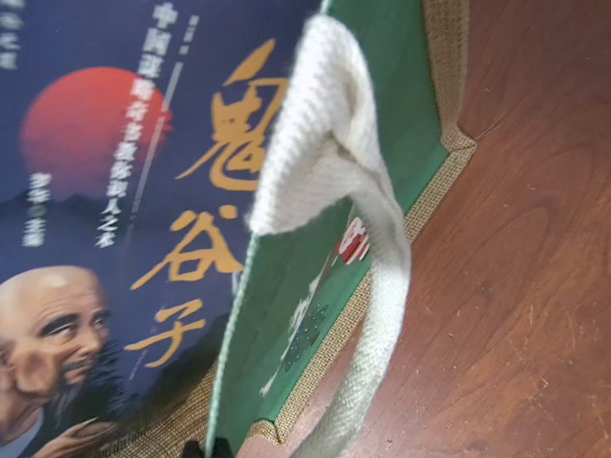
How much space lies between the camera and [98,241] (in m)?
0.118

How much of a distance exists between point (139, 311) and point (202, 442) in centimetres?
11.4

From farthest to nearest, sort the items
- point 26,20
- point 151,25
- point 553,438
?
1. point 553,438
2. point 151,25
3. point 26,20

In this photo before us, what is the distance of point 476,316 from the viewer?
10.81 inches

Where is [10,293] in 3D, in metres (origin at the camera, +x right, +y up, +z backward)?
(-0.096, -0.019, -0.104)

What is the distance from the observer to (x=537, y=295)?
26.7 cm

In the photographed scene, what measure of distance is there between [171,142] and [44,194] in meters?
0.042

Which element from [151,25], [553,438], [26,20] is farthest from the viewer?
[553,438]

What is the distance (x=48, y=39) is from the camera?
7.9cm

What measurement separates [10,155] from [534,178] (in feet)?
0.926

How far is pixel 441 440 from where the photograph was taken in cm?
27.4

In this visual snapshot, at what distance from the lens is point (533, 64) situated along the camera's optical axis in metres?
0.278

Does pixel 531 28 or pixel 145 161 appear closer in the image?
pixel 145 161

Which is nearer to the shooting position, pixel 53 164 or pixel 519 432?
pixel 53 164

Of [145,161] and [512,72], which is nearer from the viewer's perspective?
[145,161]

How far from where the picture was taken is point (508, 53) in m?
0.282

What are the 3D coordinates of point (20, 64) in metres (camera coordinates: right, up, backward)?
(-0.066, 0.036, -0.077)

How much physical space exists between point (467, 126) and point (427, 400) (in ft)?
0.569

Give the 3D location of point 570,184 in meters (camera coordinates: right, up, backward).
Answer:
(0.149, 0.023, -0.268)

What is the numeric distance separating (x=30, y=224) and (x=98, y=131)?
34 millimetres

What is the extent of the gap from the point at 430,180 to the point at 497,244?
0.055 metres

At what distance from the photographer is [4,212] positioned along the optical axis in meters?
0.092

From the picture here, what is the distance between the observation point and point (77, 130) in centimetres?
9.6
